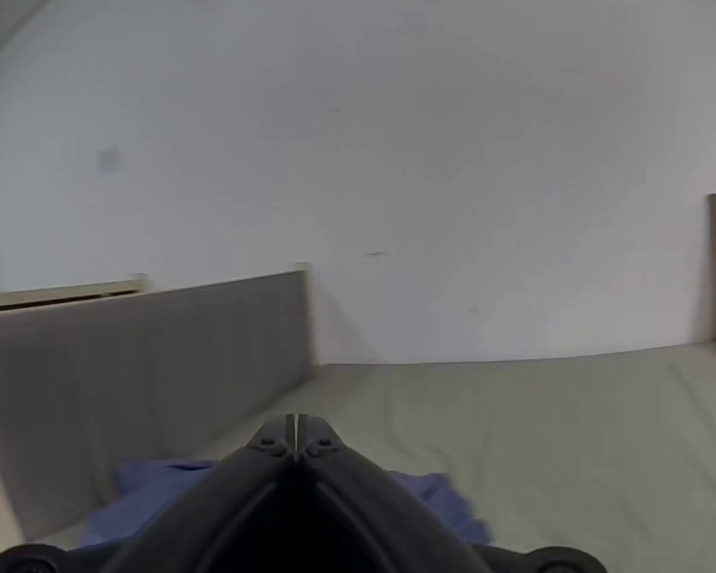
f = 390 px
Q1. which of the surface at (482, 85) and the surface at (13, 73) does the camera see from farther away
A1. The surface at (13, 73).

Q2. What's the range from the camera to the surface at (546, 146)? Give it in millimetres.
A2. Roughly 1170 mm.

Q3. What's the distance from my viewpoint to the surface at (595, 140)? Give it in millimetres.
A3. Roughly 1118 mm.

